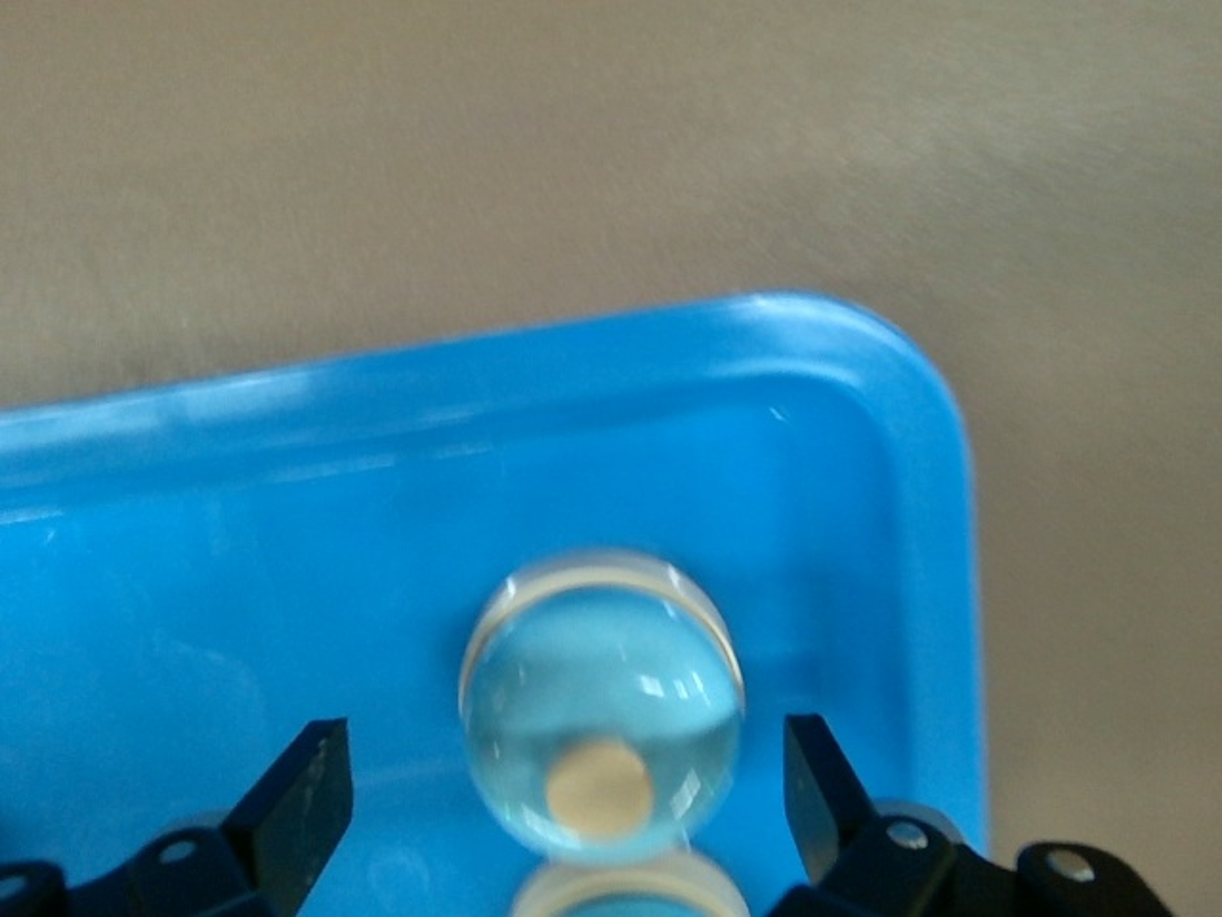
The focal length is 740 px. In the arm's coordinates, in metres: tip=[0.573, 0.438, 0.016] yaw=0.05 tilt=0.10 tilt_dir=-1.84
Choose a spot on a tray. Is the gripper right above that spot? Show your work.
Tray: at (252, 554)
Going straight down, the gripper lands at: (566, 730)
Offset right in the image: about -0.074 m
Offset up in the image: about 0.037 m
Image right, in the arm's axes = (cos(yaw), sin(yaw)) = (cos(0.05), sin(0.05)) = (0.999, 0.050)
Image up, in the arm's axes = (-sin(yaw), cos(yaw)) = (-0.050, 0.999)
Move = offset right * image right + offset up * image up = -0.074 * (0.999, 0.050) + 0.037 * (-0.050, 0.999) = (-0.076, 0.033) m
Goal = tip + move = (0.573, 0.438) + (-0.076, 0.033) = (0.497, 0.471) m
Distance to move = sqrt((-0.076)^2 + 0.033^2) = 0.083 m
Lined up (within 0.02 m)? 0.083 >= 0.02, so no
